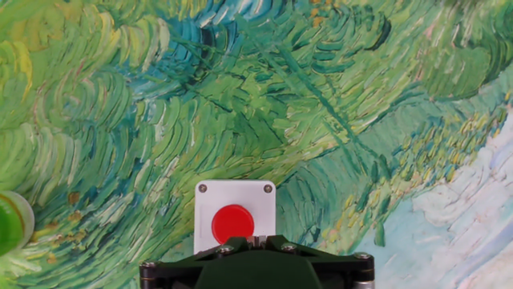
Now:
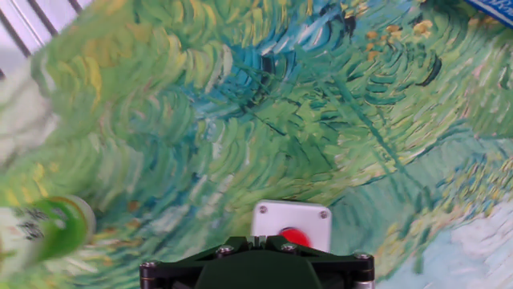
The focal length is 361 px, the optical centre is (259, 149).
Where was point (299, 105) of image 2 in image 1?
[244, 79]
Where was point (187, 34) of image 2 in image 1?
[120, 9]
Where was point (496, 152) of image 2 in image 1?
[454, 115]
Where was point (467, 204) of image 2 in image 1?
[427, 170]
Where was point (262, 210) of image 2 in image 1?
[201, 189]
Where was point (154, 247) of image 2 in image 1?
[99, 240]
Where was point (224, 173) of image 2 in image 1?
[169, 156]
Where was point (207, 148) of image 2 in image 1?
[148, 131]
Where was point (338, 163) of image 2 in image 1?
[288, 137]
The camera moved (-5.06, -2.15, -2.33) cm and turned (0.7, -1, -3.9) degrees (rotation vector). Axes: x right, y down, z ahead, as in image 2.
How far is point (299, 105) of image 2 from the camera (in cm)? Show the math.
In image 1: (244, 79)
Lens distortion: small
With the camera's turn undone = (244, 79) rotated by (-0.7, 1, 3.9) degrees = (255, 83)
Disparity in x = 255 − 299 = -44 px
Pixels from centre = 255 − 259 = -4 px
Depth = (focal length × move right − pixels from centre × move ahead) ÷ disparity = (361 × (-5.06) − (-4) × (-2.33)) ÷ (-44) = (-1826.66 − 9.32) ÷ (-44) = -1835.98 ÷ (-44) = 41.7 cm
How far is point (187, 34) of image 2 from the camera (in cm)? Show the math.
In image 1: (120, 9)
Lens distortion: small
With the camera's turn undone = (120, 9) rotated by (-0.7, 1, 3.9) degrees = (137, 6)
Disparity in x = 137 − 187 = -50 px
Pixels from centre = 137 − 259 = -122 px
Depth = (focal length × move right − pixels from centre × move ahead) ÷ disparity = (361 × (-5.06) − (-122) × (-2.33)) ÷ (-50) = (-1826.66 − 284.26) ÷ (-50) = -2110.92 ÷ (-50) = 42.2 cm
